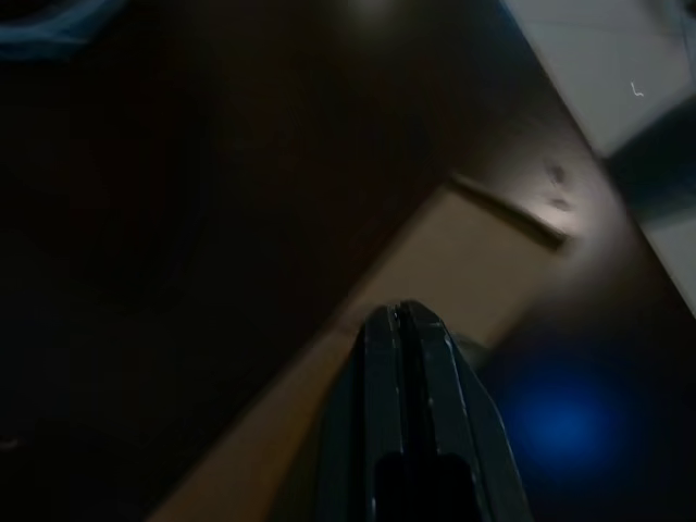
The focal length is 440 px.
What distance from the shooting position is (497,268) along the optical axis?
0.126m

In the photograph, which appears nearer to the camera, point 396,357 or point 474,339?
point 396,357

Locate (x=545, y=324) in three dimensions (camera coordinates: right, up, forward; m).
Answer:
(0.053, -0.018, 0.121)

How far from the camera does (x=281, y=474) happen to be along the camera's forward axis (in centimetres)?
9.3

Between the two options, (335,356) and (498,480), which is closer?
(498,480)

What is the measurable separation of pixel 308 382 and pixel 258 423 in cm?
1.5

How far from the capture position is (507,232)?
133 millimetres

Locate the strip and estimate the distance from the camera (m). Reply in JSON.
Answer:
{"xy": [457, 262], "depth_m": 0.126}

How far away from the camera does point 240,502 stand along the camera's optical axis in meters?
0.090

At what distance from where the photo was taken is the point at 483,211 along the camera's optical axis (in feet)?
0.446

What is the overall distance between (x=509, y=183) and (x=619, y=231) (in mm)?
36

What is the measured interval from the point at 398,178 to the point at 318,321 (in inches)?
2.12

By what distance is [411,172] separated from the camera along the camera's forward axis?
0.466ft

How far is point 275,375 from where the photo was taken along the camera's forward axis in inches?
4.29

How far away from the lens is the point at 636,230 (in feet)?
0.441

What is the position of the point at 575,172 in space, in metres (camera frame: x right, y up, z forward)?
(0.073, 0.029, 0.143)

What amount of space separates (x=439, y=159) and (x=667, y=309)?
79 millimetres

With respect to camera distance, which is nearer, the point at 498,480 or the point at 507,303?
the point at 498,480
